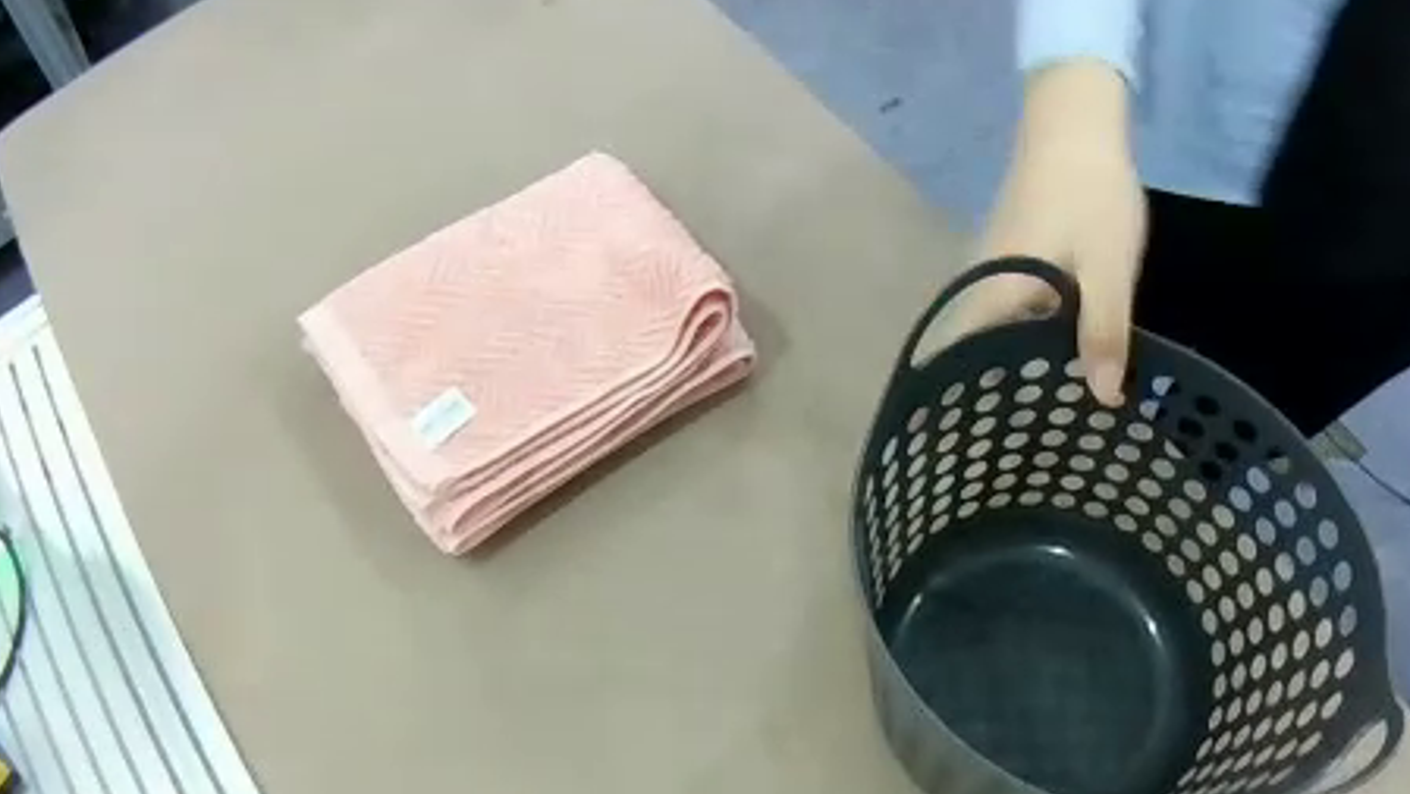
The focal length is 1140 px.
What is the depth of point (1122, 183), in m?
0.54
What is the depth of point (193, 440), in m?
0.72
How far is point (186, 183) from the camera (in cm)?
81.3
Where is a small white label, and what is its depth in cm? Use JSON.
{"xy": [447, 412], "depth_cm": 66.9}
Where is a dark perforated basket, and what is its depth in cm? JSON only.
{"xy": [1125, 600], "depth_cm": 67.6}
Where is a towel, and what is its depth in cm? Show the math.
Location: (544, 327)
Endpoints: (367, 442), (692, 238)
Size in pixels = sqrt((692 - 367)^2 + (442 - 238)^2) = 384 px
Physical size ≈ 24.1 cm
Depth = focal length * physical size / size in pixels = 1140 * 24.1 / 384 = 71.5 cm
